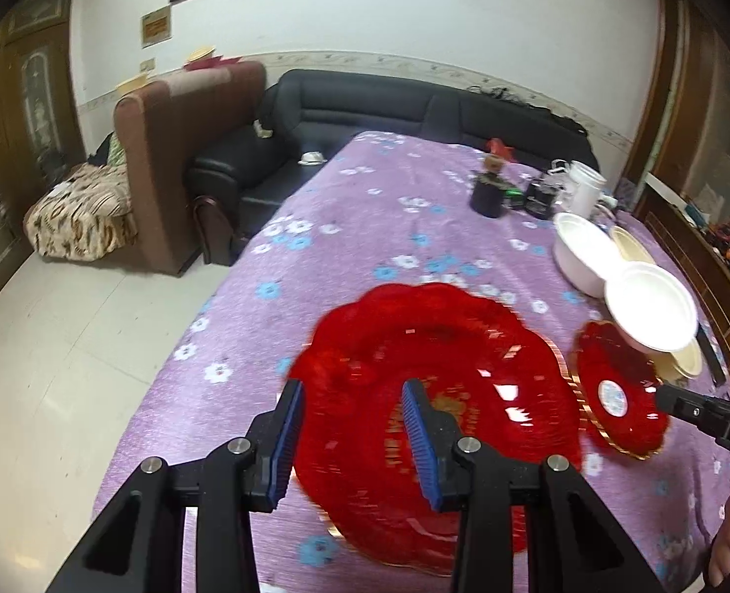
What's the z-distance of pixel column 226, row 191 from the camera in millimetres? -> Measured from the camera, pixel column 226, row 191 is 1134 mm away.
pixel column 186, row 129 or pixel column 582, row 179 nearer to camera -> When pixel column 186, row 129 and pixel column 582, row 179 are compared by distance to the camera, the closer is pixel column 582, row 179.
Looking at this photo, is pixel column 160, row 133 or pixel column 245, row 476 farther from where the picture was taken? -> As for pixel column 160, row 133 and pixel column 245, row 476, the farther away is pixel column 160, row 133.
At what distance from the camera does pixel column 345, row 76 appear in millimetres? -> Pixel column 345, row 76 appears at a camera distance of 1299 mm.
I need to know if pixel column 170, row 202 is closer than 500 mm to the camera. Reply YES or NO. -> NO
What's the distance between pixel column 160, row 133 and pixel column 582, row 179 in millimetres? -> The vector from pixel column 160, row 133 to pixel column 582, row 179 has a length of 1350 mm.
